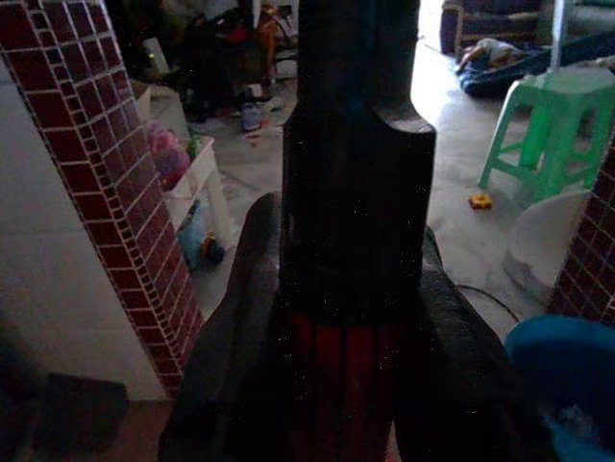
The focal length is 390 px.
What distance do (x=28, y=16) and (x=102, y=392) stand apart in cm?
73.0

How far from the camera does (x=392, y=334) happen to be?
64 millimetres

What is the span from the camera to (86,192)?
57.6 centimetres

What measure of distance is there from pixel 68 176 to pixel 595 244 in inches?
36.43

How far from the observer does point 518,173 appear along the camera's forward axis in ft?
4.434

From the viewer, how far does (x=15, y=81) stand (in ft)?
1.592

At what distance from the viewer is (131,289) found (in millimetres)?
680

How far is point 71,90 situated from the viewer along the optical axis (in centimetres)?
50.7

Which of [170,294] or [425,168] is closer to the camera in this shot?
[425,168]

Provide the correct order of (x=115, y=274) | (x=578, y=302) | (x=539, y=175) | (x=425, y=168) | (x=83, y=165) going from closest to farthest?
(x=425, y=168), (x=83, y=165), (x=115, y=274), (x=578, y=302), (x=539, y=175)

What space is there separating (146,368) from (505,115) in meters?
1.362

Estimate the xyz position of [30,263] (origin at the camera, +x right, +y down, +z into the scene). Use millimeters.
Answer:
(-480, 57, 669)

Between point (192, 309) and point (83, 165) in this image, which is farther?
point (192, 309)

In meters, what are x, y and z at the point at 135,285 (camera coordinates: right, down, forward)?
(-0.301, 0.096, 0.673)

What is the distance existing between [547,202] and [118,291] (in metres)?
1.104

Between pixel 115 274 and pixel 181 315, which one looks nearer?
pixel 115 274

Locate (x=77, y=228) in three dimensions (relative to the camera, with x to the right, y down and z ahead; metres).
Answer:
(-0.368, -0.002, 0.617)

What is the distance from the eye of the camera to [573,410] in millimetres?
741

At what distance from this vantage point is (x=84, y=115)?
0.528 m

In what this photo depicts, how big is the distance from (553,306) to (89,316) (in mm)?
986

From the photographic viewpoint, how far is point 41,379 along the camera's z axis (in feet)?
2.798

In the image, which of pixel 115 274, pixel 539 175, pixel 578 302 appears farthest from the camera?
pixel 539 175

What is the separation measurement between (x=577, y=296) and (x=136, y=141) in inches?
36.01
